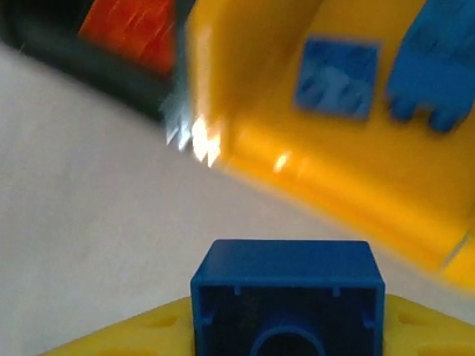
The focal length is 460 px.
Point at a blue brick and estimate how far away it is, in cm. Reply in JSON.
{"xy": [336, 85], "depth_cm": 18.6}
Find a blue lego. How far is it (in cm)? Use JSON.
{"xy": [289, 311], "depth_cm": 7.7}
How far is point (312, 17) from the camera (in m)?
0.208
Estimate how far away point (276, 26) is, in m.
0.175
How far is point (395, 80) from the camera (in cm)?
17.2
